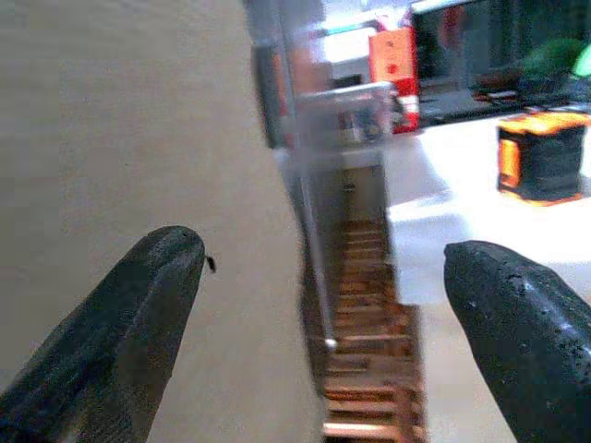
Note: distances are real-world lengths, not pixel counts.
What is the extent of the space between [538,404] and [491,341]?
0.049 ft

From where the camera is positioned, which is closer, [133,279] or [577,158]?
[133,279]

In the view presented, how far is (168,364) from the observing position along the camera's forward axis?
0.076 metres

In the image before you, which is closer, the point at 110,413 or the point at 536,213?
the point at 110,413

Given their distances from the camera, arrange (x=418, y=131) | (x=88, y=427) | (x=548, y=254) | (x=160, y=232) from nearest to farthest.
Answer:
(x=88, y=427) → (x=160, y=232) → (x=548, y=254) → (x=418, y=131)

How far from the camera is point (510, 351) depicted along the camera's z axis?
0.073 m

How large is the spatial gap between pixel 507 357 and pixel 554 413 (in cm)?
1.3

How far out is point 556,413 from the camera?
0.204 ft

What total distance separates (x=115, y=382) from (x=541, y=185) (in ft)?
1.201

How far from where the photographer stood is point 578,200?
0.333 meters

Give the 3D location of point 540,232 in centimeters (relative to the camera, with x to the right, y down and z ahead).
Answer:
(20.6, 1.1, 31.0)

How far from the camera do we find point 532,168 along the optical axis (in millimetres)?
327

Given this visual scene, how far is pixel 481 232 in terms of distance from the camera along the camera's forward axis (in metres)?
0.334

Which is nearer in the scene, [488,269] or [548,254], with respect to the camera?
[488,269]

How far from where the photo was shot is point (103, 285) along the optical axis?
6.2 cm

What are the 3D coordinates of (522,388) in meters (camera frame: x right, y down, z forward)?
(0.043, 0.032, 0.070)

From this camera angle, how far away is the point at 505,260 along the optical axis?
81 mm

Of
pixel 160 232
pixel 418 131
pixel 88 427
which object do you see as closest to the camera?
pixel 88 427

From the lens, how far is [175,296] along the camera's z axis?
7.9 centimetres

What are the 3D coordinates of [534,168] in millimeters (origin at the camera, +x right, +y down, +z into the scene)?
(210, -45, 325)

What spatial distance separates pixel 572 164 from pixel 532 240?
75 mm

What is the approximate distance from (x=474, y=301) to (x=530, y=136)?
300 millimetres
